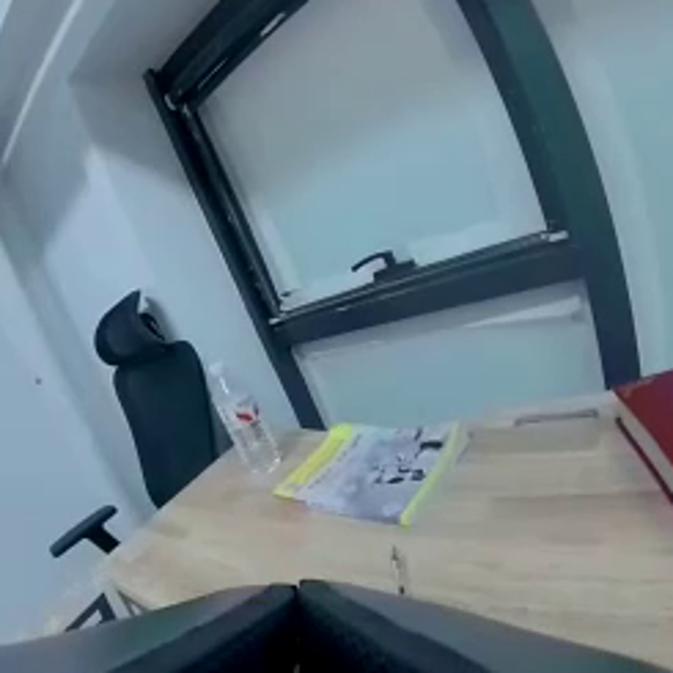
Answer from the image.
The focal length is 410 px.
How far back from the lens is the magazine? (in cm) 58.8 centimeters
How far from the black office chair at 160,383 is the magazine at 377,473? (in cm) 75.9 centimeters
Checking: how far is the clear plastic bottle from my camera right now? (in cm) 74.0 centimeters
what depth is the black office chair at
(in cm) 113.8 centimeters
